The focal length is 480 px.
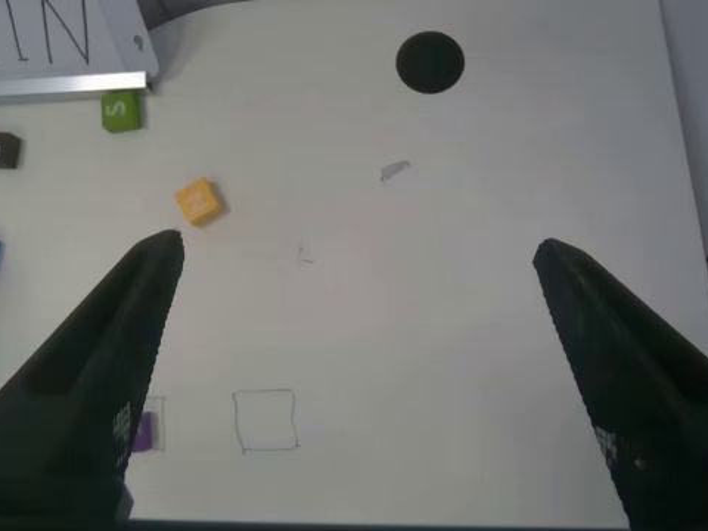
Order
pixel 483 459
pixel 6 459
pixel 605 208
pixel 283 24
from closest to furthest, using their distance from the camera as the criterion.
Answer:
pixel 6 459 < pixel 483 459 < pixel 605 208 < pixel 283 24

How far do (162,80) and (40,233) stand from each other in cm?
17.7

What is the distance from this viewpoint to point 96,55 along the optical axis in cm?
39.9

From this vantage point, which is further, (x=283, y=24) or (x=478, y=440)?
(x=283, y=24)

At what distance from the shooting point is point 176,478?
377 millimetres

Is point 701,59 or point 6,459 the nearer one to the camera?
point 6,459

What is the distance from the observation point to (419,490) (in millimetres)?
375

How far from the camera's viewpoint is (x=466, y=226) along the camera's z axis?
406 millimetres

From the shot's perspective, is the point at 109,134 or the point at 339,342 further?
the point at 109,134

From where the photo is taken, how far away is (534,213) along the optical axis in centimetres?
40.7

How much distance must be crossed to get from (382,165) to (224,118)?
14.7 centimetres

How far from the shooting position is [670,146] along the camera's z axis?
414mm

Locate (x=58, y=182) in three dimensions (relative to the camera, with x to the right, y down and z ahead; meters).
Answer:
(-0.268, -0.076, 0.415)

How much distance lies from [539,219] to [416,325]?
0.134 meters

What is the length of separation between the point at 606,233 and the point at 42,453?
1.392 ft

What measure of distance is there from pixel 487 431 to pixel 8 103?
1.687 feet

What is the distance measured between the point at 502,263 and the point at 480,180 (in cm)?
7.2

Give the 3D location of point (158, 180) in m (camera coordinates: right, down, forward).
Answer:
(-0.173, -0.075, 0.414)

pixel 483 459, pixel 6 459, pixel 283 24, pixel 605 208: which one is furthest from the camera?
pixel 283 24

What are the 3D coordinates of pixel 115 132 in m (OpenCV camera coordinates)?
(-0.214, -0.120, 0.416)

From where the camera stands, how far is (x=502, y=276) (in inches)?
15.72

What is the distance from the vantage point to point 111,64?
0.406m

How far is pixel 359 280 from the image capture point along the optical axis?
40.0 cm
